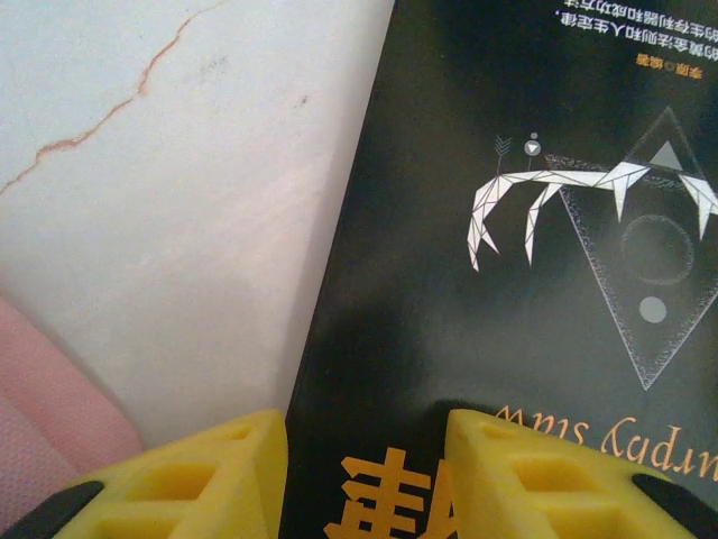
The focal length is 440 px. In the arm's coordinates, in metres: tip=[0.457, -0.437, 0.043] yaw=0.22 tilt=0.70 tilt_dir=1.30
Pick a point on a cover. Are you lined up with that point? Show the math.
Cover: at (365, 483)
Going straight down, the gripper lands at: (366, 433)
Error right in the image ≈ 0.000 m
Error up in the image ≈ -0.010 m
Image right, in the arm's axes = (cos(yaw), sin(yaw)) = (cos(0.22), sin(0.22)) = (0.976, 0.218)
Image up, in the arm's axes = (-sin(yaw), cos(yaw)) = (-0.218, 0.976)
Move = error right × image right + error up × image up = 0.000 × (0.976, 0.218) + (-0.010) × (-0.218, 0.976) = (0.002, -0.010) m
Goal = tip + move = (0.457, -0.437) + (0.002, -0.010) = (0.459, -0.447) m
Length of the move = √(0.002² + (-0.010)²) = 0.010 m
Lined up (within 0.02 m)? 0.010 < 0.02, so yes
